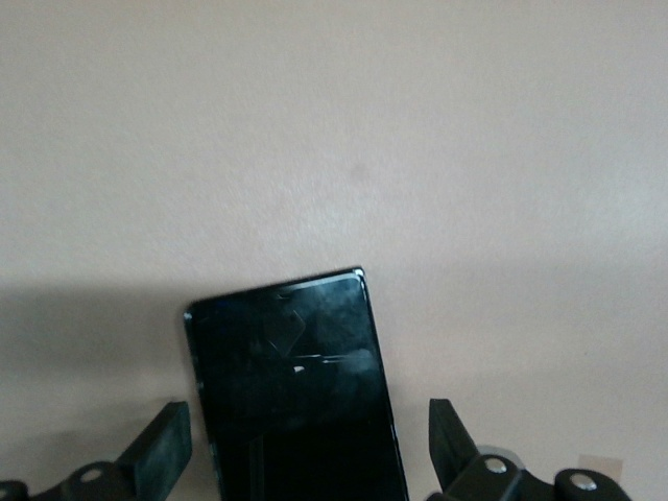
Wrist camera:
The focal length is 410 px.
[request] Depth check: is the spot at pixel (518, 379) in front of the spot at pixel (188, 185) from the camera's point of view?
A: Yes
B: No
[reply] B
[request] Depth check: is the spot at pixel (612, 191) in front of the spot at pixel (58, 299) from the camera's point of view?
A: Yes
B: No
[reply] B
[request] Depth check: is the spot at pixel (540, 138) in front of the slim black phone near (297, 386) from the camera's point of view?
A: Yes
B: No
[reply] B
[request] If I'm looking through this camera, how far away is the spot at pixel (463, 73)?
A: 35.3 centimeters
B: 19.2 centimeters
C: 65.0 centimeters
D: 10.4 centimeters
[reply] B
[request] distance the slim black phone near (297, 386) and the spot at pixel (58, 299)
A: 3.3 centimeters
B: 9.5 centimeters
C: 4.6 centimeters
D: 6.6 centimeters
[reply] B
